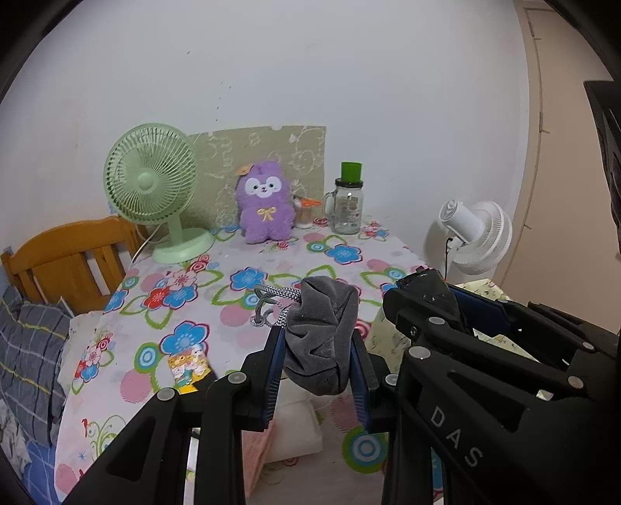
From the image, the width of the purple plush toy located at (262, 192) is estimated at 13 cm.
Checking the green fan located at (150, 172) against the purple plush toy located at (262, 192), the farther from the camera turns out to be the purple plush toy.
